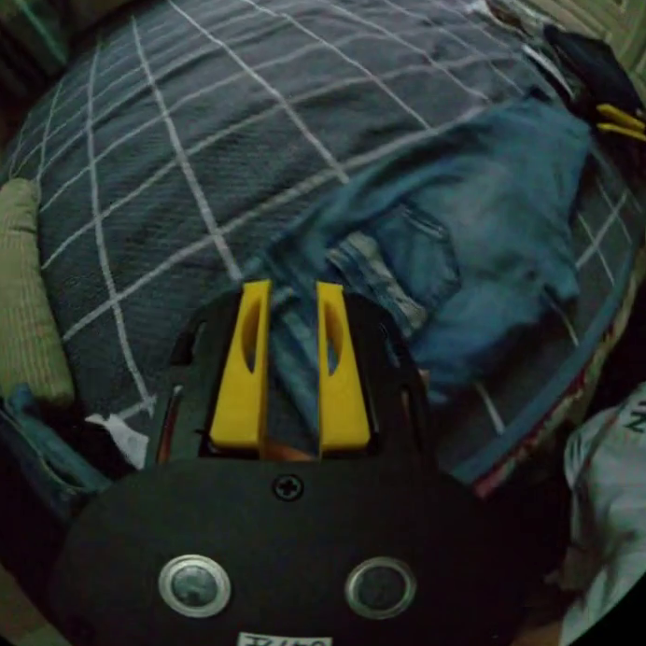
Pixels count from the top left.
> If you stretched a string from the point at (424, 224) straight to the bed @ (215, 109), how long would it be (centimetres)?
52.5 centimetres.
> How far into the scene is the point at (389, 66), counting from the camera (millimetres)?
478 millimetres.
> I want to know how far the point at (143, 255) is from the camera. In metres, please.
0.403 metres.
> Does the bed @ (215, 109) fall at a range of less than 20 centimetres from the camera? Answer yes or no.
No.
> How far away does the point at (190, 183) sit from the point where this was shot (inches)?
16.5 inches.
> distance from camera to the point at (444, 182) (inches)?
16.4 inches.
